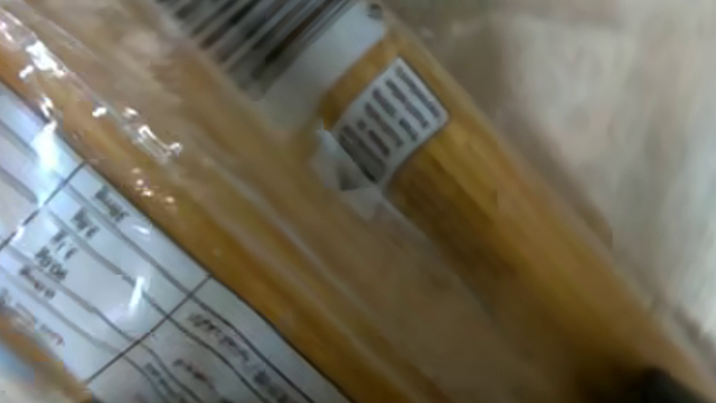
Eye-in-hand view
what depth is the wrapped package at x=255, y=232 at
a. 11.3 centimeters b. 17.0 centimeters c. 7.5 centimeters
c
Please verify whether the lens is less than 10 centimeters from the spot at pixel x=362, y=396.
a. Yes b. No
a
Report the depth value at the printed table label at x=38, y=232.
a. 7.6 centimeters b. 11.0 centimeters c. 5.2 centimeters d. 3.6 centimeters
a
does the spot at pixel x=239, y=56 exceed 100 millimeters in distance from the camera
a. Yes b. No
b
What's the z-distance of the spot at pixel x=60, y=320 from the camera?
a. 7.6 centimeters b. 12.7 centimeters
a
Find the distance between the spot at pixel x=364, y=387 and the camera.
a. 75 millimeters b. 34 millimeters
a
